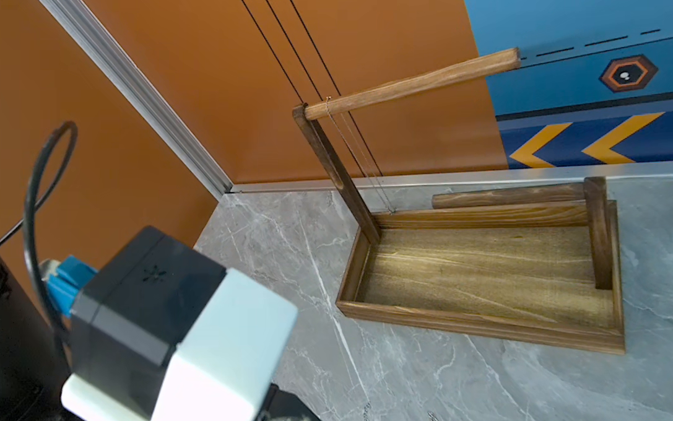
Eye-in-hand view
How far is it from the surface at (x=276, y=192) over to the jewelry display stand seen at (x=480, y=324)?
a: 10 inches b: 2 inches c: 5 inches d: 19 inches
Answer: d
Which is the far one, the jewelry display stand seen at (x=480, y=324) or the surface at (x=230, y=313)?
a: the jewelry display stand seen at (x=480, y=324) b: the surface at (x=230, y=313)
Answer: a
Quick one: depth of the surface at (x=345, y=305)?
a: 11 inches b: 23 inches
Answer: b
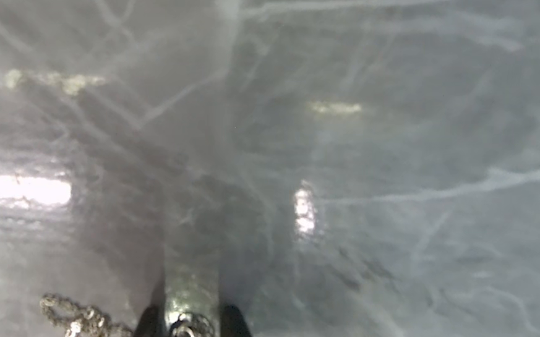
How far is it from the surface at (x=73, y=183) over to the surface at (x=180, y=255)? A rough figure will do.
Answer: 1 inch
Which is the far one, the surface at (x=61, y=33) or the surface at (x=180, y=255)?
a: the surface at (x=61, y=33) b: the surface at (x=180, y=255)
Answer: b
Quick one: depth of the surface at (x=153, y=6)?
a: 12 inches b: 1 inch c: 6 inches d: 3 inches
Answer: d
